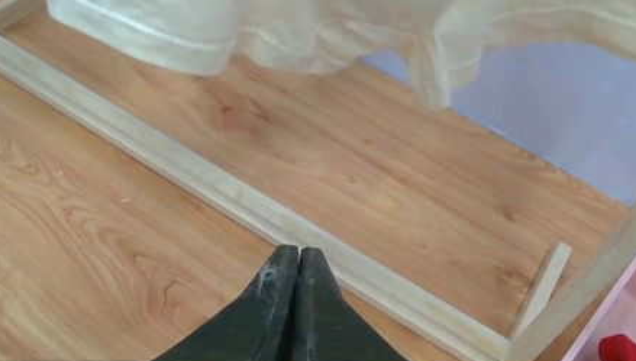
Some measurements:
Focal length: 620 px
Question: What's the z-distance of pixel (29, 26) from the camera? Roughly is fine.
Answer: By my estimate, pixel (29, 26) is 66 centimetres from the camera.

Question: Depth reading at pixel (31, 358)? Roughly is fine.
Answer: From the lens, pixel (31, 358) is about 45 centimetres away.

Question: Tell me which of pixel (136, 16) and pixel (345, 216) sits nearer to the lens.
Answer: In the depth comparison of pixel (136, 16) and pixel (345, 216), the closer one is pixel (136, 16).

Question: What's the depth of pixel (65, 90) in this frame? Roughly is fine.
Answer: The distance between the lens and pixel (65, 90) is 56 centimetres.

Question: Is pixel (218, 324) nearer the camera than pixel (28, 202), or is it the reverse?
Answer: For pixel (218, 324) versus pixel (28, 202), closer to the camera is pixel (218, 324).

